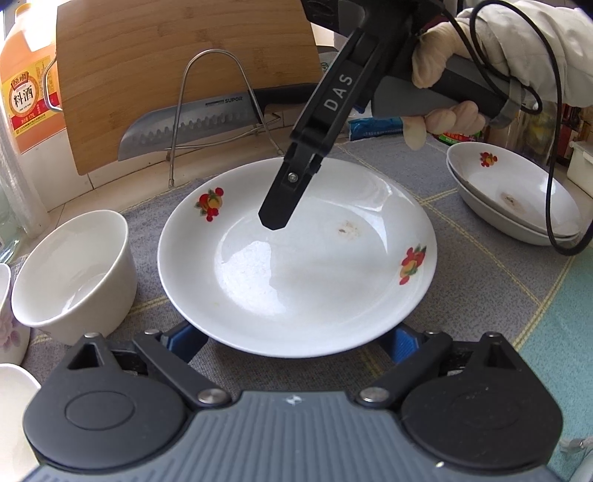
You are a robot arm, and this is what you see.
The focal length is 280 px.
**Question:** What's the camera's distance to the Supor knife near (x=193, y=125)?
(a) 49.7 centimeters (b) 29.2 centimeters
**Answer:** b

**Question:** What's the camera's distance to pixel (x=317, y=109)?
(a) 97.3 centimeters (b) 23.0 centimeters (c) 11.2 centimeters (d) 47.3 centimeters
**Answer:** c

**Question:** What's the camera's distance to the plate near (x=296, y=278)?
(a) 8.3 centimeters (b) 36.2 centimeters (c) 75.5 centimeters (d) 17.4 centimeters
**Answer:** d

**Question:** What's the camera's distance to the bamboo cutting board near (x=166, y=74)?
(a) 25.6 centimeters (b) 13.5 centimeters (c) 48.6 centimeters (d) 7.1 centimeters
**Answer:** a

